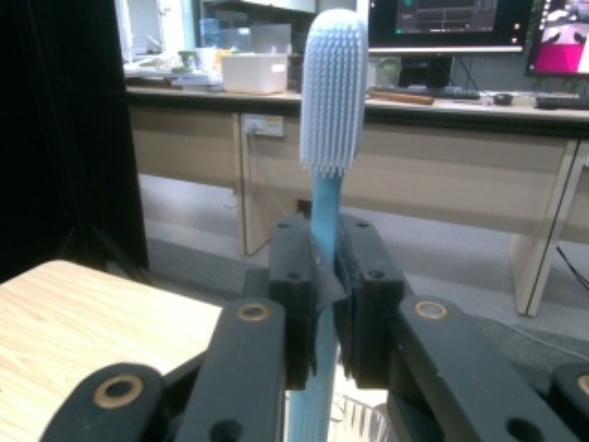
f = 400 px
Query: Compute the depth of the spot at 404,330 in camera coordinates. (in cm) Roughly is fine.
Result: 7 cm
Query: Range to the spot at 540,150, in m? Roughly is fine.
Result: 1.24 m
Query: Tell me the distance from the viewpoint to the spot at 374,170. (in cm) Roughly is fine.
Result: 149 cm
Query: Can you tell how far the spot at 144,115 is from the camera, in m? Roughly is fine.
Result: 1.83 m
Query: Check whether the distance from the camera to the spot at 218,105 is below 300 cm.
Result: yes
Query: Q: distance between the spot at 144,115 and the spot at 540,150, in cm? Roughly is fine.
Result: 158 cm
